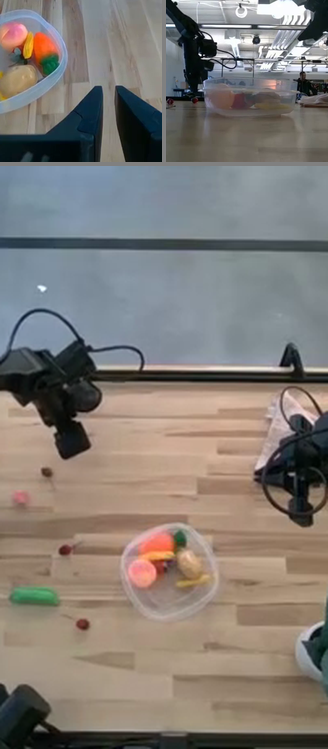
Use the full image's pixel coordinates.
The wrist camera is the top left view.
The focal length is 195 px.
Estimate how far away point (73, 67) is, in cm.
34.6
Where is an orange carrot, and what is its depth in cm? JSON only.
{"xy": [42, 47], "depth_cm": 32.4}
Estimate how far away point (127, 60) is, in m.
0.36
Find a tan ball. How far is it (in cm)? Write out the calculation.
Position in the image: (18, 79)
Edge pixels: (10, 67), (20, 92)
Size in pixels = sqrt((20 - 10)^2 + (92 - 67)^2) = 27 px
True size: about 4.0 cm
Depth = focal length * true size / size in pixels = 195 * 4.0 / 27 = 28.9 cm
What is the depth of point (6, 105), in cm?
27.6
